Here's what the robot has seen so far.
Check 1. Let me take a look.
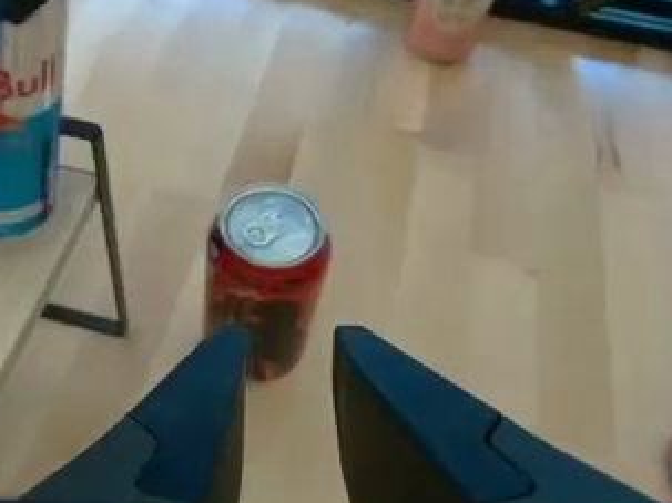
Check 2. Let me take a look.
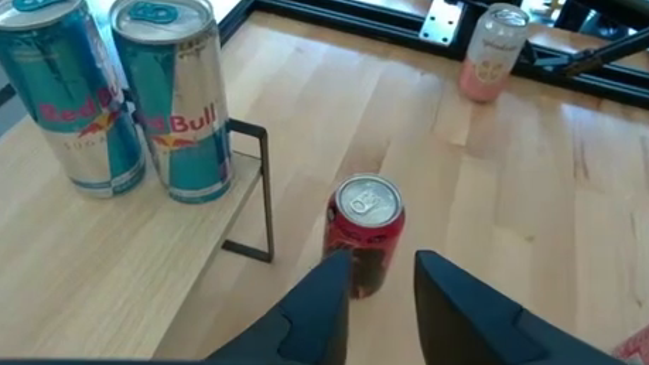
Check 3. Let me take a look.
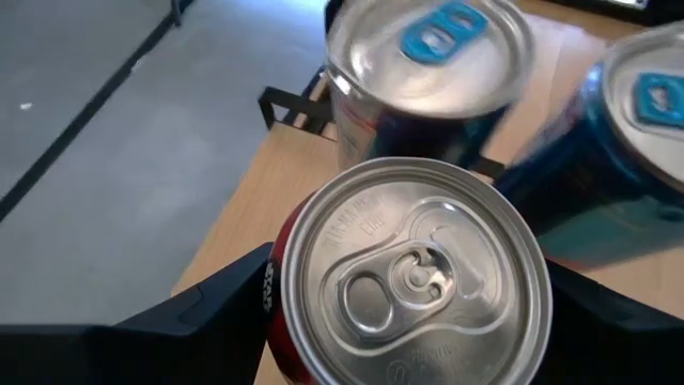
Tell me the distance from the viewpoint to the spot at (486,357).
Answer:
Depth: 7.0 cm.
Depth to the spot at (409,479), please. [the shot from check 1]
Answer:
7.7 cm from the camera.
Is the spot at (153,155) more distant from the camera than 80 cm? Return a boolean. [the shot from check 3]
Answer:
True
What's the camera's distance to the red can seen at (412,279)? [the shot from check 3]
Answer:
7.5 cm.
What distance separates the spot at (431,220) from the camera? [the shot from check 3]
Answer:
That's 8.1 cm.
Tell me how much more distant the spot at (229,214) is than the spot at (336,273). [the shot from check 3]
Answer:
13.6 cm farther.
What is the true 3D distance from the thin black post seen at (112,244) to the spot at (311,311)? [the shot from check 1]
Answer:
I get 11.4 cm.
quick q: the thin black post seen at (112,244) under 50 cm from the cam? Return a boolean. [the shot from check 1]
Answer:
True
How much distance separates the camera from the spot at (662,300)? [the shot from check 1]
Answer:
Roughly 54.5 cm.
